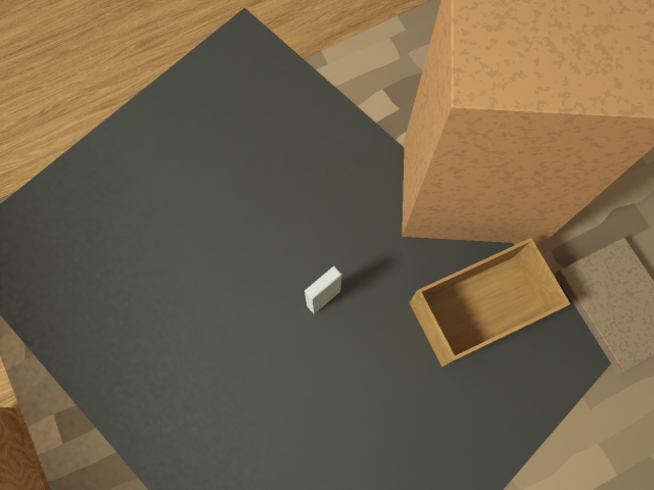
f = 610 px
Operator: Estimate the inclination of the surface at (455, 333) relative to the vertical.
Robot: Roughly 90 degrees
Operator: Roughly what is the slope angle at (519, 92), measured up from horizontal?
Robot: Roughly 0 degrees
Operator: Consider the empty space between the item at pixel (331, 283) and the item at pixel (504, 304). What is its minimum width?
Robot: Roughly 2 inches
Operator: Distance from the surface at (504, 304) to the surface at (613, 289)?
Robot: Roughly 3 inches
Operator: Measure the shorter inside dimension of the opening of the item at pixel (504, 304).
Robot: Roughly 2 inches
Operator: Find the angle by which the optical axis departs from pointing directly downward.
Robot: Roughly 17 degrees
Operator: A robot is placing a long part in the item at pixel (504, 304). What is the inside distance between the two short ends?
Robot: Roughly 3 inches
